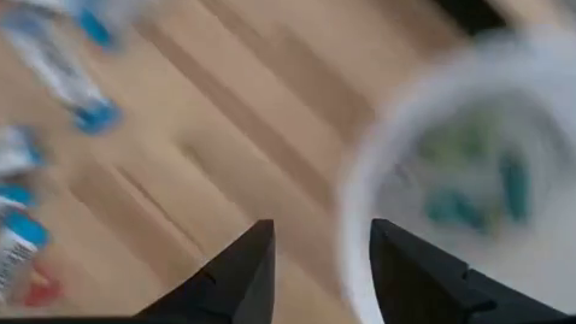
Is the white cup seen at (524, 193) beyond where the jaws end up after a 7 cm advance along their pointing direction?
yes
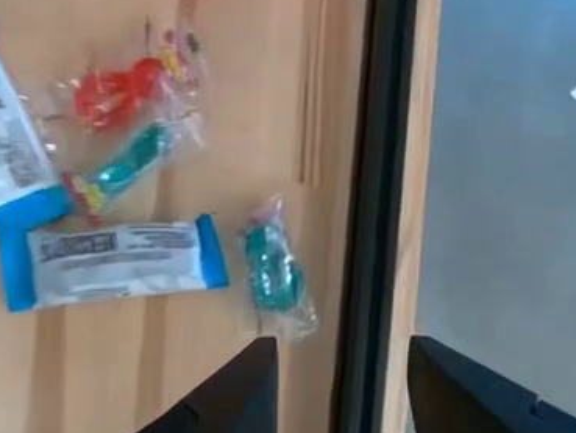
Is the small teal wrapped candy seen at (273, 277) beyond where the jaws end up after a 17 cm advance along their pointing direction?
no
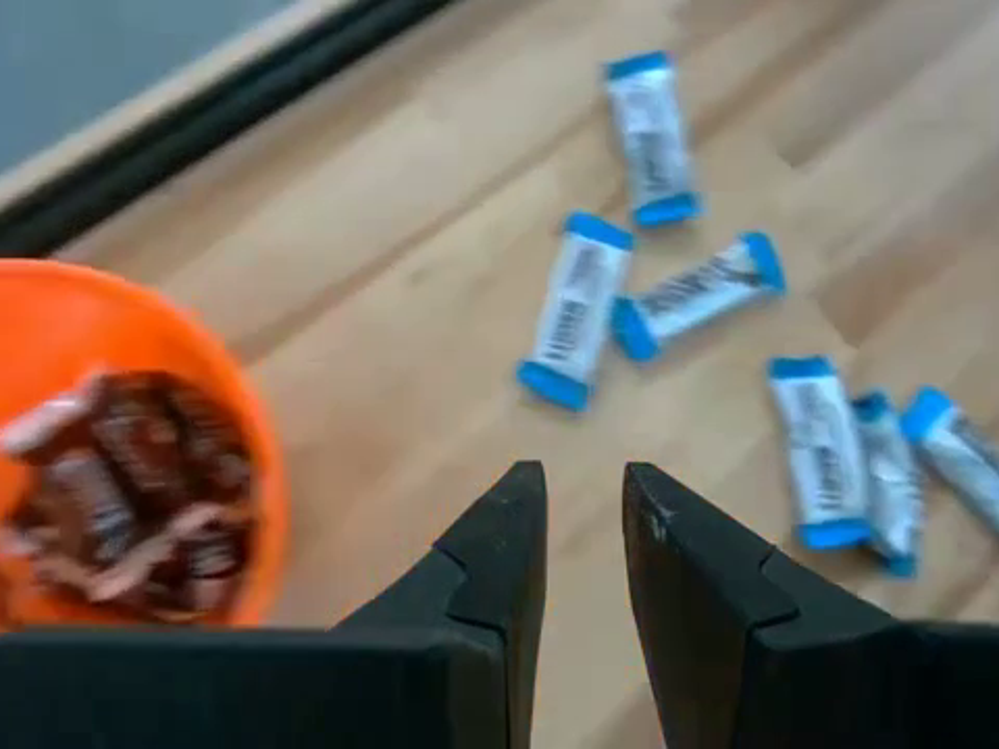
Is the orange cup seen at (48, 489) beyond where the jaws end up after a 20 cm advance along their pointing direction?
no
